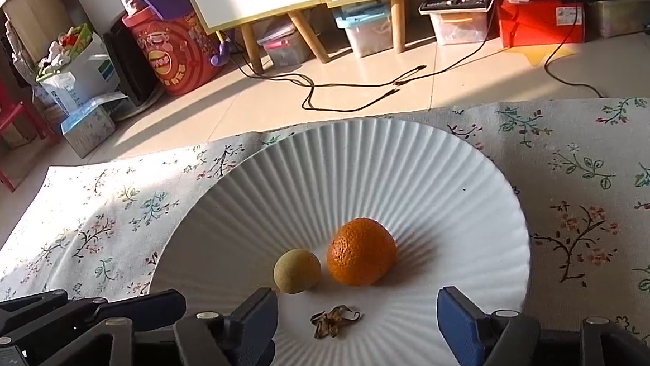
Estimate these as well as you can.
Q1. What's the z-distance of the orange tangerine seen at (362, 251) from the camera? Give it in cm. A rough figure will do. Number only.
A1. 21

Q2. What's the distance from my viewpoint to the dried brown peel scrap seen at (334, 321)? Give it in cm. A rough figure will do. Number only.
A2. 22

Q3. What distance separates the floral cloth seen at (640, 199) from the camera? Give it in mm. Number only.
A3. 209

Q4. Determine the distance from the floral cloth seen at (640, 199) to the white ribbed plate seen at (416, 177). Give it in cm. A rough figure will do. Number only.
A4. 14

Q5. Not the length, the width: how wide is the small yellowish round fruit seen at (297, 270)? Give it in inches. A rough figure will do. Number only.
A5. 1

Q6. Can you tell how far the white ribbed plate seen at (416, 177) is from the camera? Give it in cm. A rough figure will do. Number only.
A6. 24

